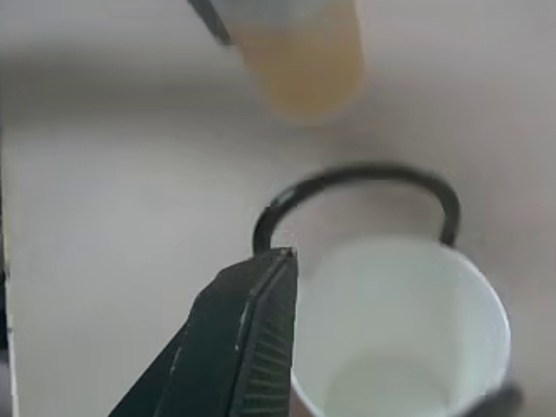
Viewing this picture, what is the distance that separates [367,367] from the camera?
0.953ft

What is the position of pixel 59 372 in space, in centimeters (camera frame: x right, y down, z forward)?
(-9.9, 7.5, 32.0)

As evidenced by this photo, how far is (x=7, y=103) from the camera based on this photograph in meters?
0.418

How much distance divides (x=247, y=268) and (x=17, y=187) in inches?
12.72

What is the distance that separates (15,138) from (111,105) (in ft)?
0.184

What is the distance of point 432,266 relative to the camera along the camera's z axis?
231 millimetres

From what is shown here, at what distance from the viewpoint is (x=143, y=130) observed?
0.396 metres

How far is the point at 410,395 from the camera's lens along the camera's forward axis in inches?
11.00

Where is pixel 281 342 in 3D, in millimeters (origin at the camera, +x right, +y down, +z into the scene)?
(1, 17, 87)

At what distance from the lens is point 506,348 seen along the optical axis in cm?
19.9

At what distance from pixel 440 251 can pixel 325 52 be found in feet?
0.426

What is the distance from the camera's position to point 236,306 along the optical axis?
7.8cm

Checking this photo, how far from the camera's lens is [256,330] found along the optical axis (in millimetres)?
76

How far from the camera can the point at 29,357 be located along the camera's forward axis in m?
0.325

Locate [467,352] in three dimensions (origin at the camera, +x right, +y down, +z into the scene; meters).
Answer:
(0.069, 0.053, 0.236)

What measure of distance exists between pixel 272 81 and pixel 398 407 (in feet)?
0.531
